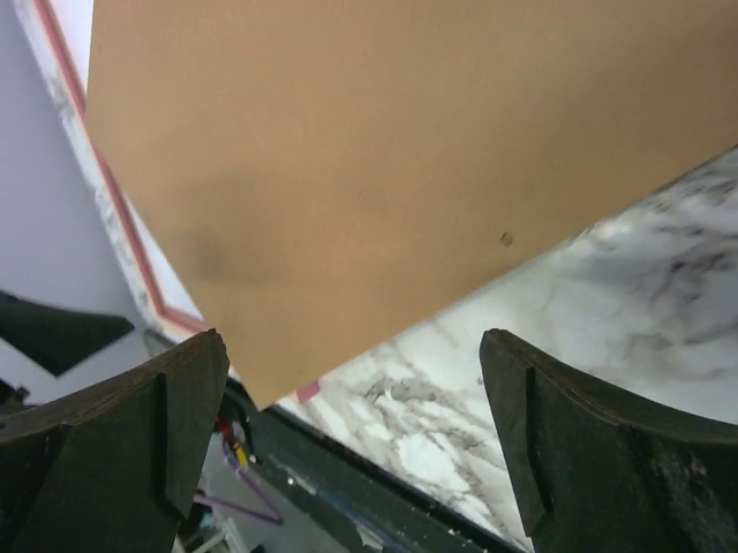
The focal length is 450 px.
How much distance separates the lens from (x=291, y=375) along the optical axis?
330 mm

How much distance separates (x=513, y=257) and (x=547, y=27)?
7.9 cm

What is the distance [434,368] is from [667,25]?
0.176m

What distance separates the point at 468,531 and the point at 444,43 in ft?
0.911

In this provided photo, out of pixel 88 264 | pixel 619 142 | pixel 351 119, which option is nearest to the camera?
pixel 619 142

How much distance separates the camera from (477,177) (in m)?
0.177

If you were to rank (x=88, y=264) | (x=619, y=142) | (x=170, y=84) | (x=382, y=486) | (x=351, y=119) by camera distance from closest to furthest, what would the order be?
1. (x=619, y=142)
2. (x=351, y=119)
3. (x=170, y=84)
4. (x=382, y=486)
5. (x=88, y=264)

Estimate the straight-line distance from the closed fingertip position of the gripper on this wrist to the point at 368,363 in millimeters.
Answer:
145

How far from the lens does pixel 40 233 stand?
0.697 metres

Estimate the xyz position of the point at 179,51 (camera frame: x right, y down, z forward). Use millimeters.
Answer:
(-115, -136, 268)

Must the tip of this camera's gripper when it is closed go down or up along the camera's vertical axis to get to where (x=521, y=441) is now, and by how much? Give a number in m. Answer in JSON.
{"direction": "down", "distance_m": 0.020}

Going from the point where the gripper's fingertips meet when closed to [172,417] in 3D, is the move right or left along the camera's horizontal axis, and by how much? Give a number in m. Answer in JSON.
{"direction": "left", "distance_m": 0.041}

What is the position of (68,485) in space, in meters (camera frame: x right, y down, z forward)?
(-0.048, 0.032, 0.070)

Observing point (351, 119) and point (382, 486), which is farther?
point (382, 486)

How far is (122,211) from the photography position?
53.8 cm

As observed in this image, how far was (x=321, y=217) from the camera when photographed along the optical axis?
24.3 cm

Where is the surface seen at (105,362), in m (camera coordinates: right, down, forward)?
(-0.464, 0.145, 0.781)

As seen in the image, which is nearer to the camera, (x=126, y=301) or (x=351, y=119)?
(x=351, y=119)

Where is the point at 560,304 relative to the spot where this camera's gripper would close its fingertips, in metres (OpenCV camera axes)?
(0.079, -0.010, 0.025)

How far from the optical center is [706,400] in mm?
147

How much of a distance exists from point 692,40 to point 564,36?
35 mm

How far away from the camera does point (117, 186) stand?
0.524m

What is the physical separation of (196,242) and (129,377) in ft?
0.875

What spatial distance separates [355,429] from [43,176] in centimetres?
66.7

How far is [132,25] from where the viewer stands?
0.957 ft

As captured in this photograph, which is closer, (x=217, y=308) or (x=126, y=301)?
(x=217, y=308)

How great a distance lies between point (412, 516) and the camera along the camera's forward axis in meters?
0.329
